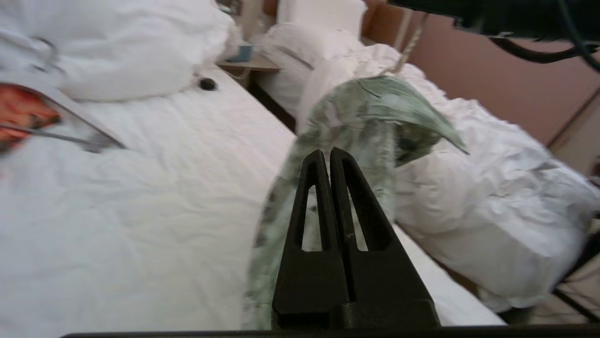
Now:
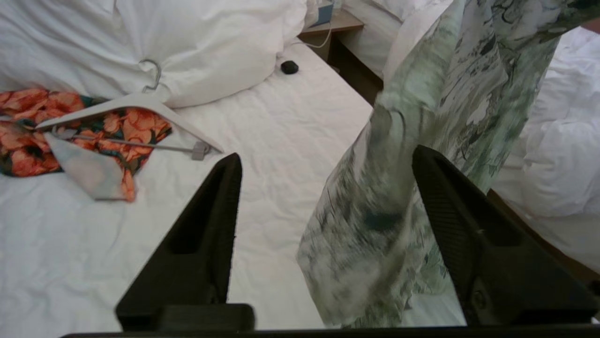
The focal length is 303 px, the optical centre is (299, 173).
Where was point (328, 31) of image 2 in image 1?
[247, 68]
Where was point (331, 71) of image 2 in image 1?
[250, 96]
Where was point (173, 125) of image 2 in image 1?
[63, 112]
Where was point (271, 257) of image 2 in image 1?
[176, 249]
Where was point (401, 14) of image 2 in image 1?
[312, 62]
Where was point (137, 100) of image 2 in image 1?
[18, 78]
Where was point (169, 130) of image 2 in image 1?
[58, 118]
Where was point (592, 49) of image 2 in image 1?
[455, 107]
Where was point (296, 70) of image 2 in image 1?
[215, 87]
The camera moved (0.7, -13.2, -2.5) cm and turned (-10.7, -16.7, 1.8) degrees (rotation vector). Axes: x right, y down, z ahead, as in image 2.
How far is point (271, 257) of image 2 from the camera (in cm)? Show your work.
Same point in image 1: (176, 249)
Lens distortion: small
Without the rotation = (176, 249) rotated by (10.7, 16.7, -1.8) degrees = (274, 190)
Disparity in y = 190 - 257 = -67 px
Pixels from centre = 190 - 173 = 17 px
Depth = (focal length * move down - pixels from centre * move ahead) / disparity = (303 * (-13.2) - 17 * (-2.5)) / (-67) = (-3999.6 - (-42.5)) / (-67) = -3957.1 / (-67) = 59.1 cm
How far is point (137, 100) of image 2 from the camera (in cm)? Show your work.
Same point in image 1: (18, 78)
Lens distortion: small
Without the rotation = (18, 78) rotated by (10.7, 16.7, -1.8) degrees = (135, 44)
Disparity in y = 44 - 100 = -56 px
Pixels from centre = 44 - 173 = -129 px
Depth = (focal length * move down - pixels from centre * move ahead) / disparity = (303 * (-13.2) - (-129) * (-2.5)) / (-56) = (-3999.6 - 322.5) / (-56) = -4322.1 / (-56) = 77.2 cm
